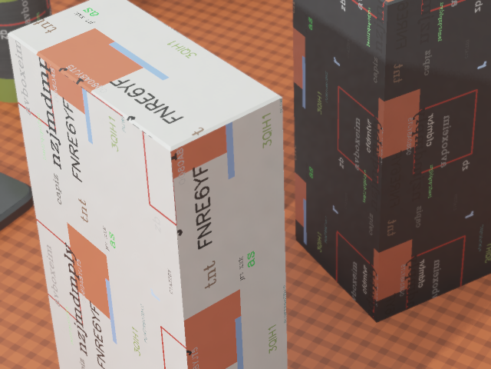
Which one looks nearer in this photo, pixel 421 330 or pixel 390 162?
pixel 390 162

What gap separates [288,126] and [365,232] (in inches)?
6.00

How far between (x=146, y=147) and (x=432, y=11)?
15.5cm

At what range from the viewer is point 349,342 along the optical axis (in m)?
0.57

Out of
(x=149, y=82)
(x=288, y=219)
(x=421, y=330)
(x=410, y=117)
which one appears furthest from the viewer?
(x=288, y=219)

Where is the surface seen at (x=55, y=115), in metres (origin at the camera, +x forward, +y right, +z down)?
(0.437, -0.061, -0.022)

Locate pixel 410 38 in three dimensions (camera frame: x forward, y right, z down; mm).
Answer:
(505, 61, -54)

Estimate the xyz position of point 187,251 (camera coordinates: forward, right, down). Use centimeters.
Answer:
(41.0, -1.7, 2.0)

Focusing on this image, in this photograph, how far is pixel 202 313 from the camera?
1.404 feet

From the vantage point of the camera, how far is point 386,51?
50.2cm

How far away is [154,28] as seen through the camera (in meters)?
0.44

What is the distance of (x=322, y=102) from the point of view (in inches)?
22.06

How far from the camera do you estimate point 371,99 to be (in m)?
0.52

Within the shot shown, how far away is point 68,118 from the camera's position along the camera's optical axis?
430mm

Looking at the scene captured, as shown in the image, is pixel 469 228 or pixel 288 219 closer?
pixel 469 228

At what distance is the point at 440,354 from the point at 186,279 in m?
0.19

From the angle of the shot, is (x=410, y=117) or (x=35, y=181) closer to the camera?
(x=35, y=181)

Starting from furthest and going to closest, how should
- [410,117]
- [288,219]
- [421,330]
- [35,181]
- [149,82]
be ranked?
[288,219] → [421,330] → [410,117] → [35,181] → [149,82]

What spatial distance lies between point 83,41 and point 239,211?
0.07m

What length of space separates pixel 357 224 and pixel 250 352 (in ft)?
0.42

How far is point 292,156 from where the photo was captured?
2.244 ft

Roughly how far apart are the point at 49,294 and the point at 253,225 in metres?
0.12

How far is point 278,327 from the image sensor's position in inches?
18.01
